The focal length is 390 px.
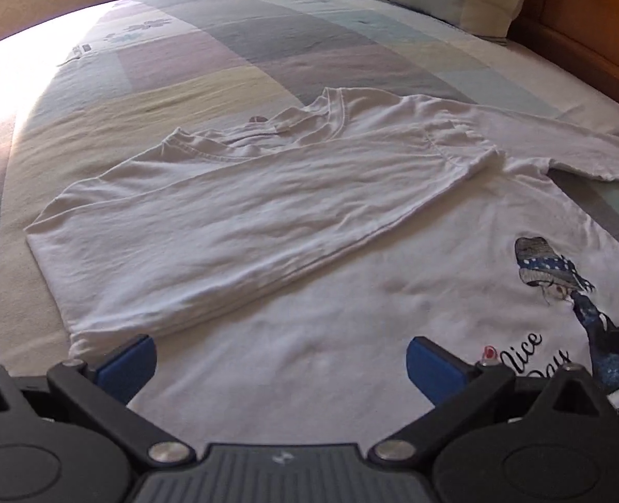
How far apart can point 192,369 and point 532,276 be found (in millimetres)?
254

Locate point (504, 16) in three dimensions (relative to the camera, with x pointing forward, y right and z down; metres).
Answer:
(0.677, 0.456, -0.531)

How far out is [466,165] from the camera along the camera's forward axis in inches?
13.47

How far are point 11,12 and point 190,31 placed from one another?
1.863 m

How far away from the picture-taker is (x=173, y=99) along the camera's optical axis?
424 millimetres

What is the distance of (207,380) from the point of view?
0.663 ft

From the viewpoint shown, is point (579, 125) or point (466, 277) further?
point (579, 125)

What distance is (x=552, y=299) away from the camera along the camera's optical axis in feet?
0.834

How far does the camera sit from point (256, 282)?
0.816 feet

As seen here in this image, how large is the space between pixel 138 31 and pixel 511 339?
2.679ft

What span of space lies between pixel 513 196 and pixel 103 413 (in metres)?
0.366

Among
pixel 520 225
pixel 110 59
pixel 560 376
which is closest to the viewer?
pixel 560 376

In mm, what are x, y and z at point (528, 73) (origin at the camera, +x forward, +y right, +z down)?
(603, 433, -341)

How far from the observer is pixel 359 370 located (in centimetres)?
21.3

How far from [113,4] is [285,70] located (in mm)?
1007

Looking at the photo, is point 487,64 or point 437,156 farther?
point 487,64

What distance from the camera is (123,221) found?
279mm

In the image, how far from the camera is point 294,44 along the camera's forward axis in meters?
0.561

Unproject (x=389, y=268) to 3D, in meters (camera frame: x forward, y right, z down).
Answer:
(0.266, 0.056, 0.012)

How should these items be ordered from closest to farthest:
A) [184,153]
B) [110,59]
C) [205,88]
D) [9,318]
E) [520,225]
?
[9,318]
[520,225]
[184,153]
[205,88]
[110,59]

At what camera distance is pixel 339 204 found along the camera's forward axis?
0.305m

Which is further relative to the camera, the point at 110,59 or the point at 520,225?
the point at 110,59

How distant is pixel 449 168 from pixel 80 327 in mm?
336
